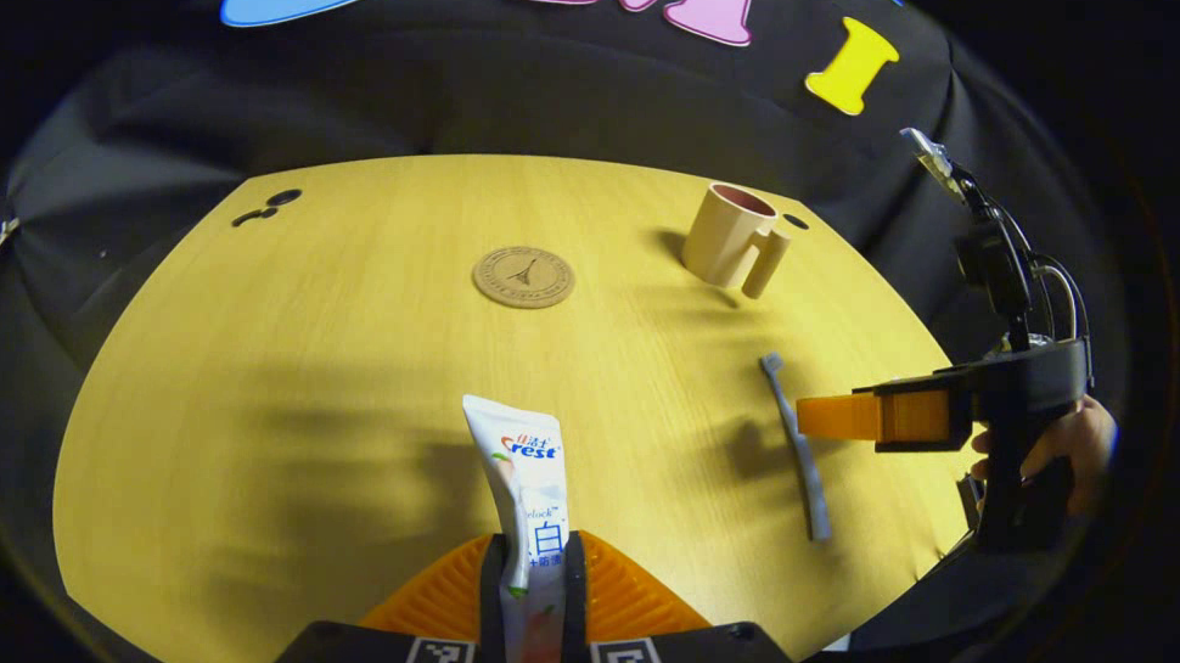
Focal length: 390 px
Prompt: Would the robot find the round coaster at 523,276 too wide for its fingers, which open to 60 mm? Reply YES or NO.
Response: YES

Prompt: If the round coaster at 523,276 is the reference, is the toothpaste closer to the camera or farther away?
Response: closer

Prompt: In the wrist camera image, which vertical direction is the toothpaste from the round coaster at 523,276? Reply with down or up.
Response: down

